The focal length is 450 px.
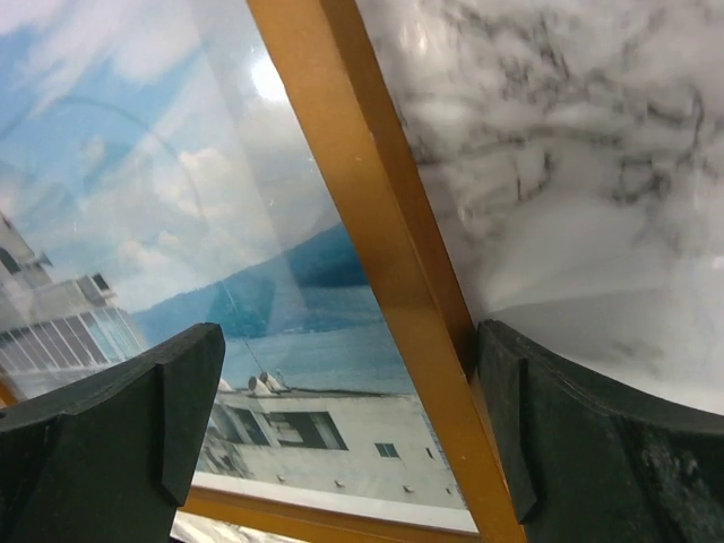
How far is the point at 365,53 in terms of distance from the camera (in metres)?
0.119

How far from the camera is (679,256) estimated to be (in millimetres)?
115

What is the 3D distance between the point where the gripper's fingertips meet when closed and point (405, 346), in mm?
20

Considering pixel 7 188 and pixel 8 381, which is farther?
pixel 8 381

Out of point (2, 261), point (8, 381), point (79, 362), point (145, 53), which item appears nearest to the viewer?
point (145, 53)

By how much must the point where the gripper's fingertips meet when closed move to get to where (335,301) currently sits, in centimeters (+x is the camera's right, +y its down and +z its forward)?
(-0.5, -0.9, 1.9)

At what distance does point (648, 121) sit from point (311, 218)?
0.102m

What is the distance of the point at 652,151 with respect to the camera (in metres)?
0.107

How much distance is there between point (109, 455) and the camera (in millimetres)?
83

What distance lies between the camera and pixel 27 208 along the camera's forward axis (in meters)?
0.222

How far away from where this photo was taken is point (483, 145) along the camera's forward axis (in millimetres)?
123

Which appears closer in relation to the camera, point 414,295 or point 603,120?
point 603,120

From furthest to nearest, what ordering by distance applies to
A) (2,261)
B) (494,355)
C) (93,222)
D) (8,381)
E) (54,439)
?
(8,381), (2,261), (93,222), (494,355), (54,439)

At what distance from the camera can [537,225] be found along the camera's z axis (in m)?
0.127

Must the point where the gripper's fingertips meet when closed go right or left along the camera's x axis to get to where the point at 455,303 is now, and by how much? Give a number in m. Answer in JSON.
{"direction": "right", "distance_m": 0.035}

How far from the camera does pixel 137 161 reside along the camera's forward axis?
6.89 inches

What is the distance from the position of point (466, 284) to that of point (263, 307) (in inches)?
3.41

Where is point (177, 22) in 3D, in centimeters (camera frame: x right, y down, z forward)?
(-6.0, -8.1, 14.1)

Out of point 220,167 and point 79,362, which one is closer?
point 220,167

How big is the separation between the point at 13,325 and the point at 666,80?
0.382 m

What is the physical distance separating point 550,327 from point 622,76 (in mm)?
74

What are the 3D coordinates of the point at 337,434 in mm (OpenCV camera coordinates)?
(-13, 75, 206)

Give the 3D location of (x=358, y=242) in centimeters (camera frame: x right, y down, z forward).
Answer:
(-0.2, -0.9, 13.4)

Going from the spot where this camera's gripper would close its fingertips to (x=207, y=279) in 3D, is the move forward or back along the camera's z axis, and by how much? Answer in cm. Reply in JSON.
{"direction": "forward", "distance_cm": 4.4}

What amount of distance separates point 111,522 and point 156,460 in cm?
1.8

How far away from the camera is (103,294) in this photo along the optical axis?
0.231 metres

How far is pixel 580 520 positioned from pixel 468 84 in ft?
0.337
